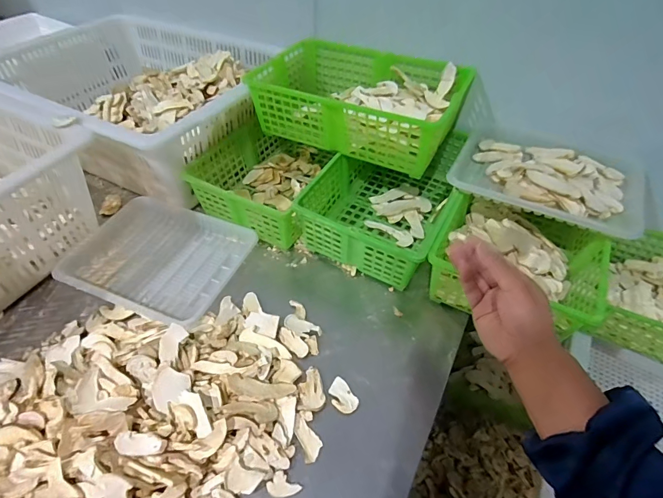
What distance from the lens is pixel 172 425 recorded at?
16.74 inches

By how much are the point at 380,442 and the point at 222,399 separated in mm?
197

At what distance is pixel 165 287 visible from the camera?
0.60 metres

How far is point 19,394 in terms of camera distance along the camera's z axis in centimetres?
46.5

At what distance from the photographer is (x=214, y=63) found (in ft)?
2.53

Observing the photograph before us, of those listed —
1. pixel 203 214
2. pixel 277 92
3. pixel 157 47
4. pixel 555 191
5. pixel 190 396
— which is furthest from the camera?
pixel 157 47

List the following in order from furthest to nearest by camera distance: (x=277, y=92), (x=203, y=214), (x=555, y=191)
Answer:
(x=203, y=214) > (x=277, y=92) > (x=555, y=191)

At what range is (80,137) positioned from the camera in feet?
1.84

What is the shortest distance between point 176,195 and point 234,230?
12.3cm

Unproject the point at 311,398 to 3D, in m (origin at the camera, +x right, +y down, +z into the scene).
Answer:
(-0.025, 0.188, 0.478)

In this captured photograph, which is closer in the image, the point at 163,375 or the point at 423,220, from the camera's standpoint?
the point at 163,375

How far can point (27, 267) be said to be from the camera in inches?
22.61

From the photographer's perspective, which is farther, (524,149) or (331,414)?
(524,149)

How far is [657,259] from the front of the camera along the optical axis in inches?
27.81

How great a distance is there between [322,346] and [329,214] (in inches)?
10.16

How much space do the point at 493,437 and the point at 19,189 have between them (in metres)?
1.13

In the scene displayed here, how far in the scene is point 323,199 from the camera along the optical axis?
65.5 cm

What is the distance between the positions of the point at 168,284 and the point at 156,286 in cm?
1.7

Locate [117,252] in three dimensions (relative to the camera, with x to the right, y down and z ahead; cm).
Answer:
(-37.0, 0.5, 65.7)

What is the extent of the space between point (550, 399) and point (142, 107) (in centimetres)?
74.7

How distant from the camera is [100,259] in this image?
645 millimetres

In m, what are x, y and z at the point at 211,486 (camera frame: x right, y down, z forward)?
(-0.131, 0.257, 0.412)

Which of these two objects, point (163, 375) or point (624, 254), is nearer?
point (163, 375)
